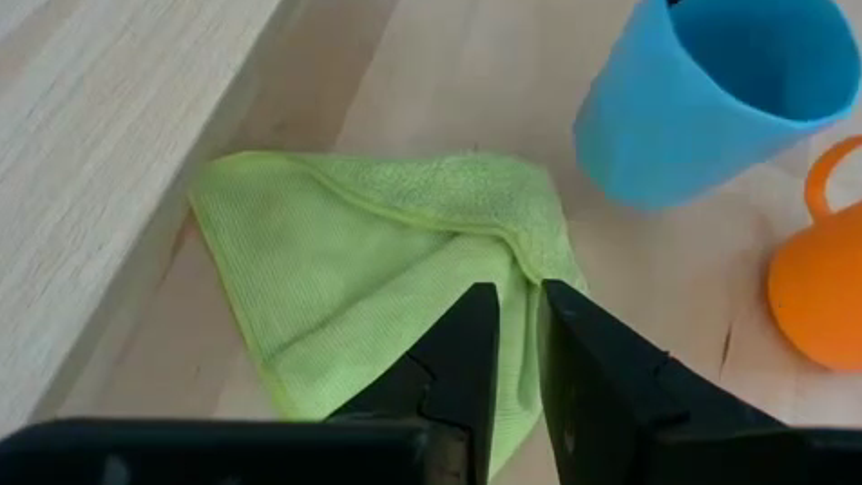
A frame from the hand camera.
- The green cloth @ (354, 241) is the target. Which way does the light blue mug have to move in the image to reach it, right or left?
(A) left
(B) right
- A
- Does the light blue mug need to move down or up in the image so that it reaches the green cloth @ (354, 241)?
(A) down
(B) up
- A
